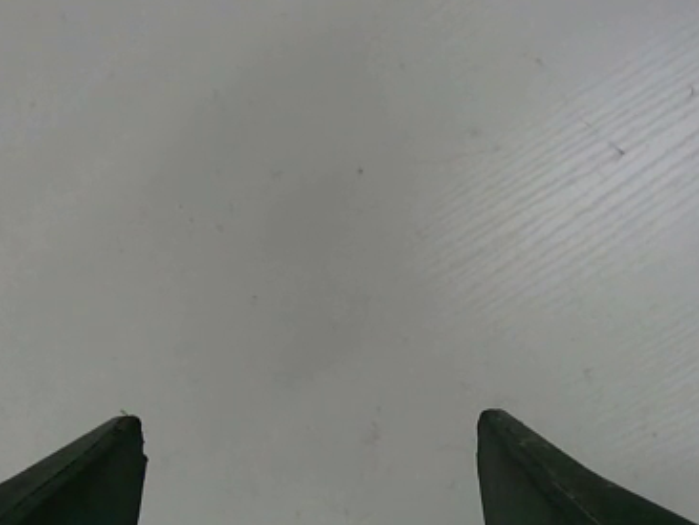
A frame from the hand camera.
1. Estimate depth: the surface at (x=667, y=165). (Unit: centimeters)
about 33.7 cm
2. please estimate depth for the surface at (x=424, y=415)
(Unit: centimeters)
about 36.7 cm
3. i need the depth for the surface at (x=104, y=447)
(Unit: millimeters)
about 121 mm
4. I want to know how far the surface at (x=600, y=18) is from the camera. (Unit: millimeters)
about 352 mm
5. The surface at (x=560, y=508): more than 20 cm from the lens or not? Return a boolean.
false
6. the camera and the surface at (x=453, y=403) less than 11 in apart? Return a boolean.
false
